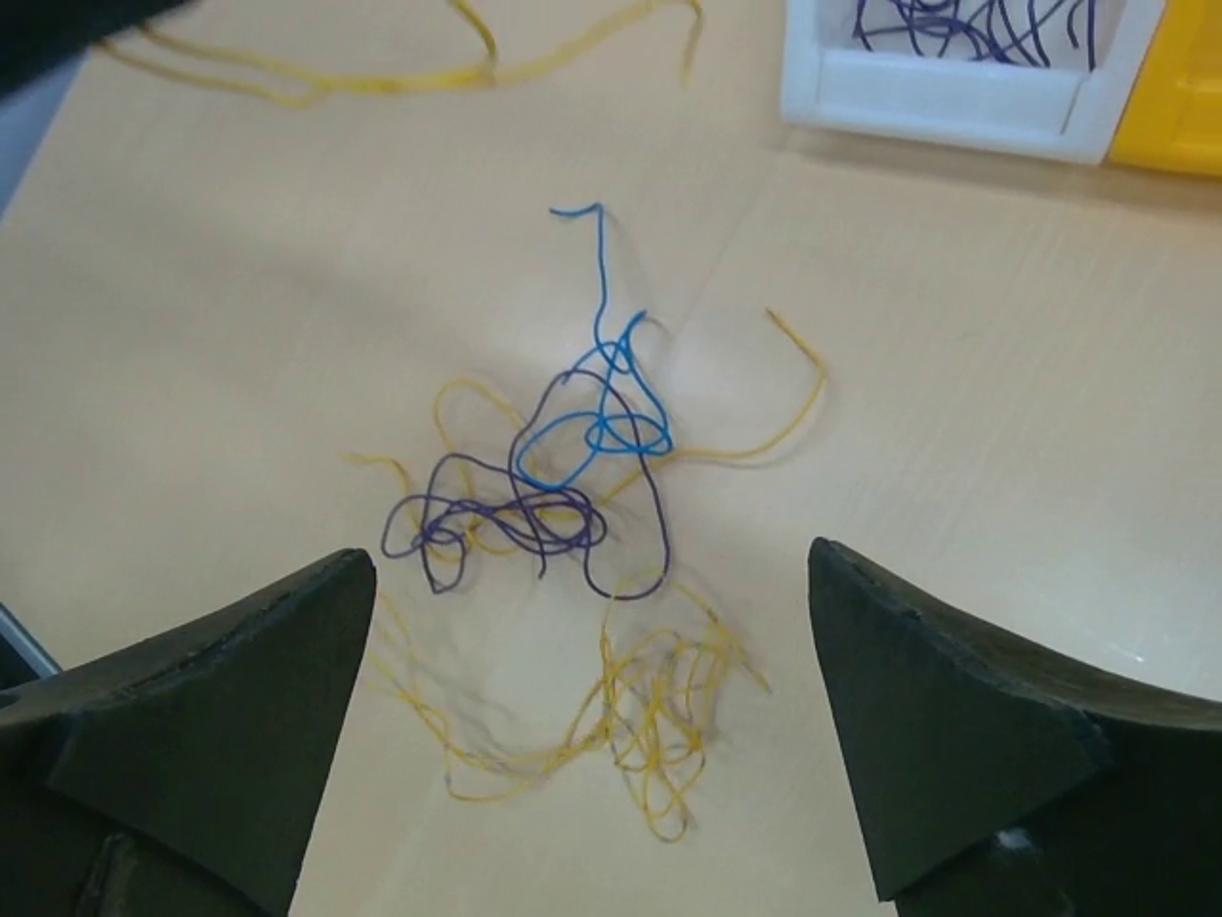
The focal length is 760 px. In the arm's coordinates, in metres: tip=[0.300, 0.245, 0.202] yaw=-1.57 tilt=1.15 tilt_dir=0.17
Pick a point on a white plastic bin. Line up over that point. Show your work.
White plastic bin: pixel (1058, 109)
Going straight down, the gripper lands at: (754, 605)
Offset right in the image ≈ 0.124 m
Offset up in the image ≈ 0.163 m
Image right, in the arm's axes = (cos(yaw), sin(yaw)) = (cos(-1.57), sin(-1.57)) = (0.001, -1.000)
Image up, in the arm's axes = (-sin(yaw), cos(yaw)) = (1.000, 0.001)
Move = offset right × image right + offset up × image up = 0.124 × (0.001, -1.000) + 0.163 × (1.000, 0.001) = (0.163, -0.124) m
Target = tip + move = (0.300, 0.245) + (0.163, -0.124) = (0.463, 0.121) m
Distance to move = √(0.163² + (-0.124)²) = 0.205 m
Lined up already (within 0.02 m)? 0.205 ≥ 0.02, so no
